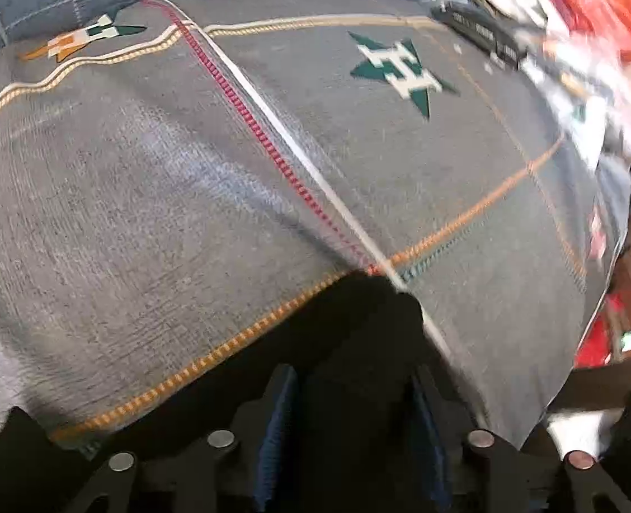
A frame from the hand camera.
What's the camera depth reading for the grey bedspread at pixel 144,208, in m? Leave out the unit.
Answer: 0.146
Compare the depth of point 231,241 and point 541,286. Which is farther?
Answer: point 541,286
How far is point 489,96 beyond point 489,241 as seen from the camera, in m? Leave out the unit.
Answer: 0.072
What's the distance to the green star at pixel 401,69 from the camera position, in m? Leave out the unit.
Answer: 0.251
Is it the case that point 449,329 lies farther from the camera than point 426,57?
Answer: No
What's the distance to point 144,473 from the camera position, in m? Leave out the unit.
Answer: 0.066
